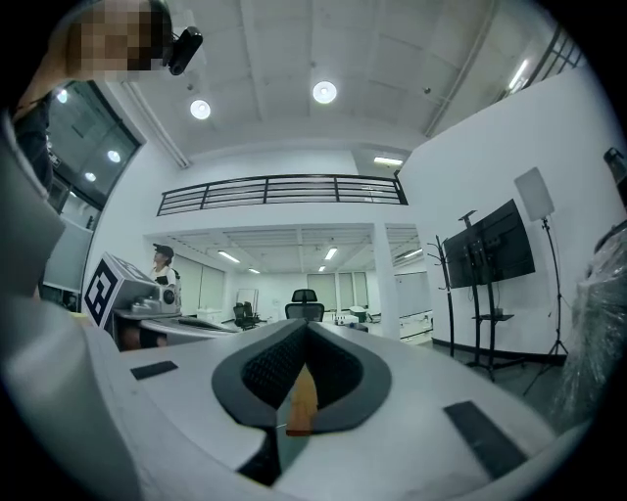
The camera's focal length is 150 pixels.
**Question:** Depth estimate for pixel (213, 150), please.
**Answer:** about 3.05m

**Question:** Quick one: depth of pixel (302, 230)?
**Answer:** about 3.27m

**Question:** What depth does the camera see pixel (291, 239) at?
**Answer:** about 3.65m

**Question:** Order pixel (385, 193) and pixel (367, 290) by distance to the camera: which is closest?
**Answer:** pixel (385, 193)

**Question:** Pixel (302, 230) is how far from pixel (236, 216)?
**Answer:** about 1.40m

